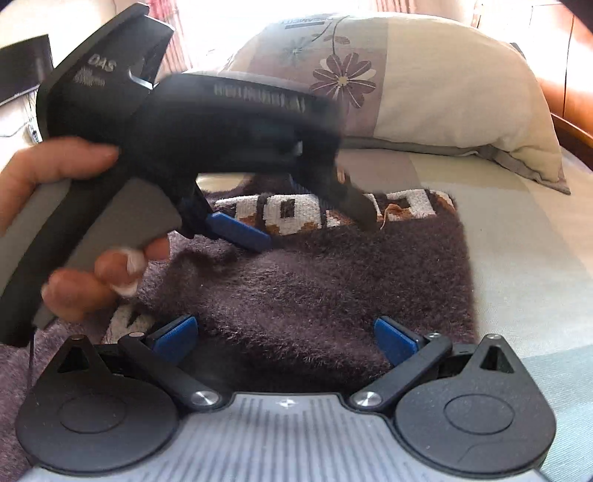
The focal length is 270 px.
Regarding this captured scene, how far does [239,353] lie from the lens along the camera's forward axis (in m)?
0.134

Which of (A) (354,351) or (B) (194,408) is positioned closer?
(B) (194,408)

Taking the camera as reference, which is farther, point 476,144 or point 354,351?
point 476,144

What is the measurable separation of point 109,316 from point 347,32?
0.510m

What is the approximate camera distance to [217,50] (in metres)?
2.031

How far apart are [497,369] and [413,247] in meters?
0.118

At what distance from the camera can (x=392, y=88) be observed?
327 mm

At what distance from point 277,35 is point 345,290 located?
0.478 metres

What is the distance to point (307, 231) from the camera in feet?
0.692

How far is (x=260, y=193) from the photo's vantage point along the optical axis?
280 mm

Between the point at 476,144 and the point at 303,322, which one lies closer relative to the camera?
the point at 303,322

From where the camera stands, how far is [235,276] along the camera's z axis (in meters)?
0.184

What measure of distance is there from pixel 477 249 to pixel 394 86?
271 millimetres

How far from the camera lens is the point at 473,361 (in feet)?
0.213

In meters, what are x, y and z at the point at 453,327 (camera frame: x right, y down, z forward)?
(0.087, 0.038, 0.120)

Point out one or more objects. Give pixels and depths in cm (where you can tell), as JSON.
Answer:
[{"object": "window", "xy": [274, 11]}, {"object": "pillow", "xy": [444, 85], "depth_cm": 29.4}]

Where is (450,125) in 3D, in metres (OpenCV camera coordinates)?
(0.240, -0.189, 0.318)

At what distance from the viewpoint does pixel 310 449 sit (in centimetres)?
4.3
